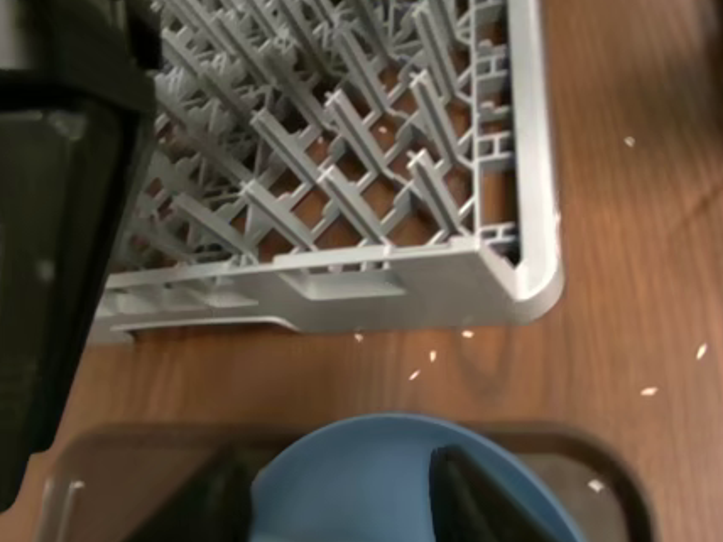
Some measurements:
1. Determine whether the point at <651, 156> is positioned at a distance of less than 30in from the camera. Reply YES or NO.
YES.
2. For this image, is the point at <654, 5> less than 8in away from the camera? Reply YES or NO.
NO.
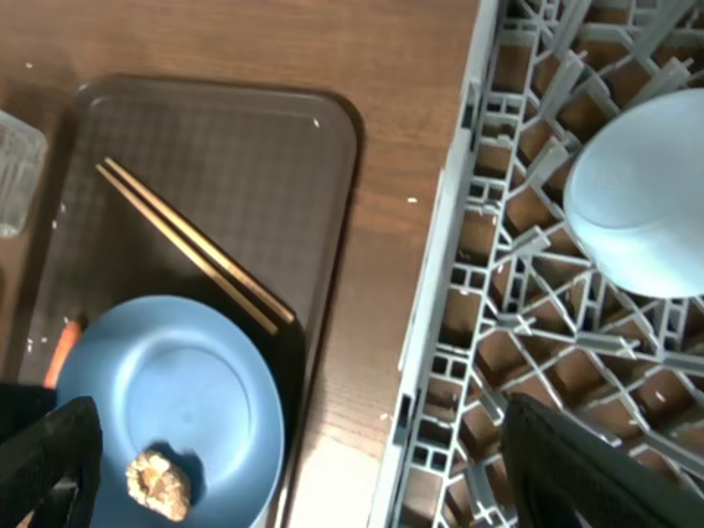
3. Determine whether the point at <69, 106> is positioned at a distance of less than 13in from the camera. Reply YES or NO.
NO.
4. For this image, is the point at <316, 185> less than 9.1in away from the camera? Reply YES or NO.
NO.
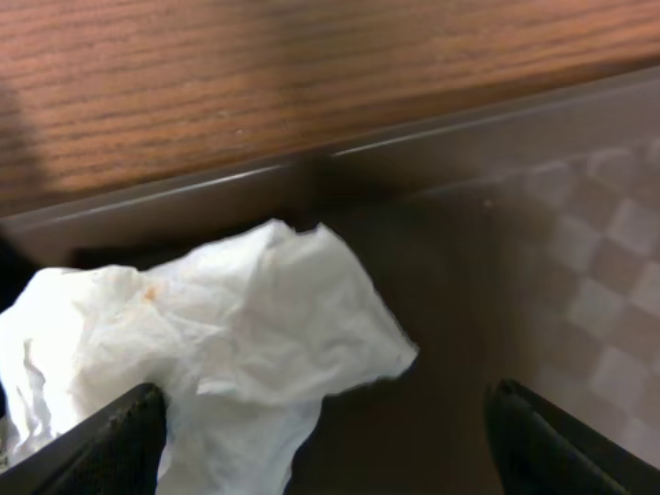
5. Determine whether the point at <213, 318> is positioned at a distance of less than 5in from the camera. Reply YES or NO.
YES.
6. For this image, is the point at <376, 252> less than 10in away from the camera? Reply YES or NO.
YES.
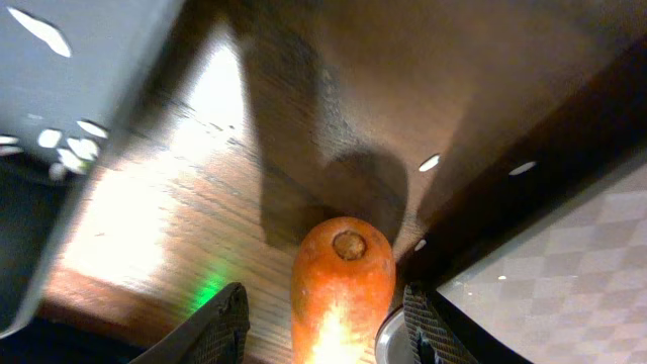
7. Determine whether the point at <134, 145> is positioned at a distance of less than 8in from the camera. Reply YES or NO.
YES.
8. For this image, is the point at <239, 182> less than 2in away from the camera? Reply YES or NO.
NO.
